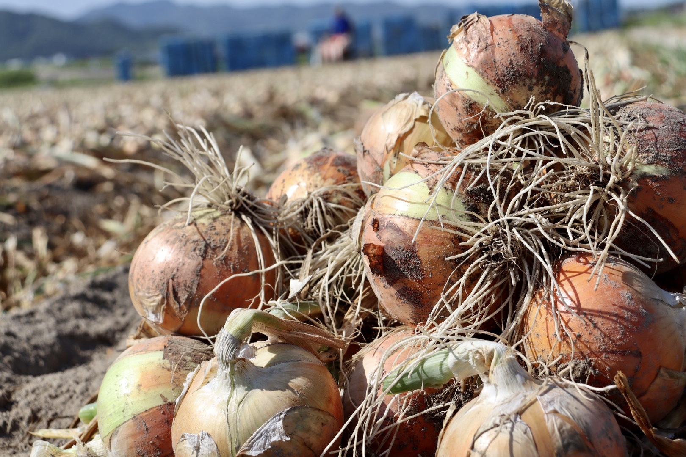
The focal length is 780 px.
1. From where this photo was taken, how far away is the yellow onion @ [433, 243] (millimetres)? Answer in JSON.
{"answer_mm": 436}
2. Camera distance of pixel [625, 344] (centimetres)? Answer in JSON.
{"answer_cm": 40.4}
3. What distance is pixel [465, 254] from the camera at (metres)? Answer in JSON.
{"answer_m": 0.435}
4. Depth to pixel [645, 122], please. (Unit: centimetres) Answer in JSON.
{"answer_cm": 44.9}
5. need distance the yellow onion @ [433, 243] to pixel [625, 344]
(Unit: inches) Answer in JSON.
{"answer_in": 4.5}
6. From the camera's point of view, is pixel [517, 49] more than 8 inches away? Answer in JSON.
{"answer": true}
